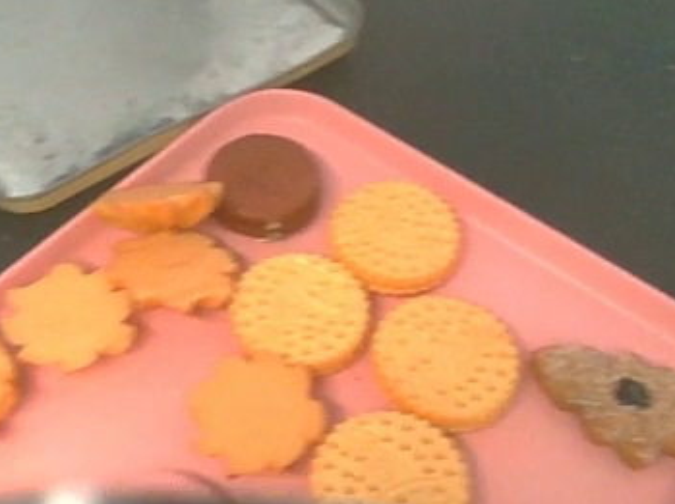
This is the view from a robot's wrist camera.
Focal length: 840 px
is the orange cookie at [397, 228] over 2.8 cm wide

Yes.

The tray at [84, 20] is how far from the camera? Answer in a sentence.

The tray at [84, 20] is at a depth of 39.7 cm.

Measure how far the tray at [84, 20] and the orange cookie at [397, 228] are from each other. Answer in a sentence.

Going straight from the tray at [84, 20] to the orange cookie at [397, 228] covers 18.9 cm.

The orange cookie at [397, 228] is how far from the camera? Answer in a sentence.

The orange cookie at [397, 228] lies at roughly 30.4 cm from the camera.

